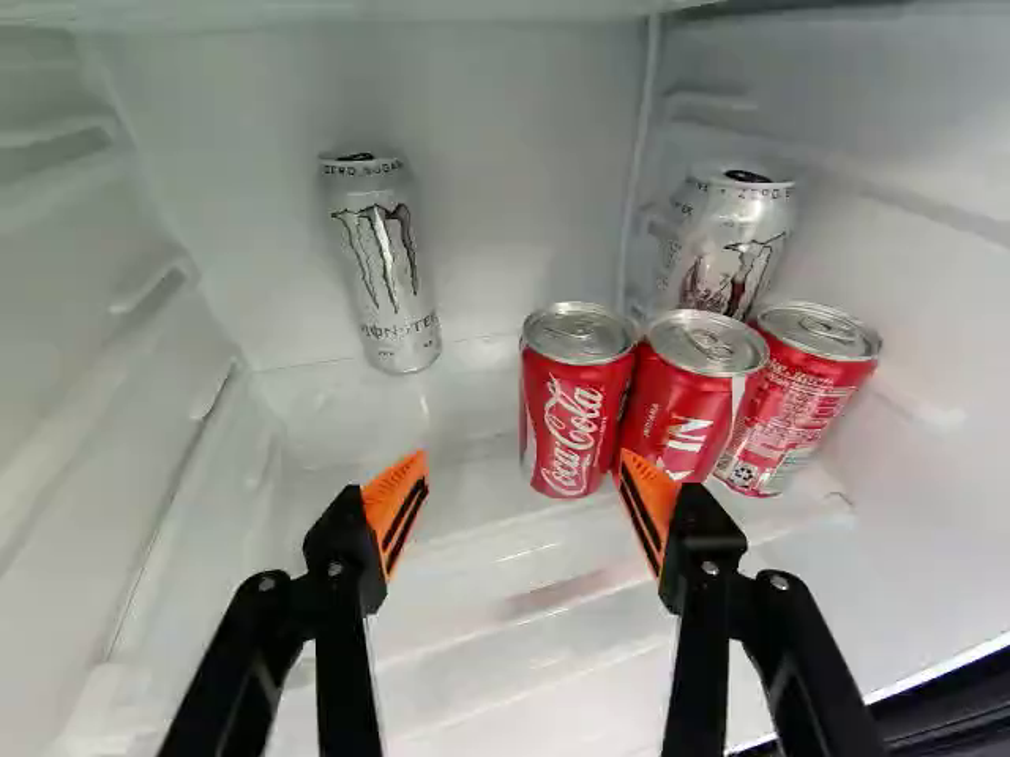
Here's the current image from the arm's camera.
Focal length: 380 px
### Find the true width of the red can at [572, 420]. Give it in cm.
approximately 5.2 cm

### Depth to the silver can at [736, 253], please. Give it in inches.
approximately 7.8 in

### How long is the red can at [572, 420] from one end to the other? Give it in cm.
approximately 11.1 cm

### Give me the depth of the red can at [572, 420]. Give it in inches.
approximately 7.3 in

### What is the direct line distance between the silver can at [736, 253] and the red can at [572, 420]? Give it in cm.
approximately 12.5 cm

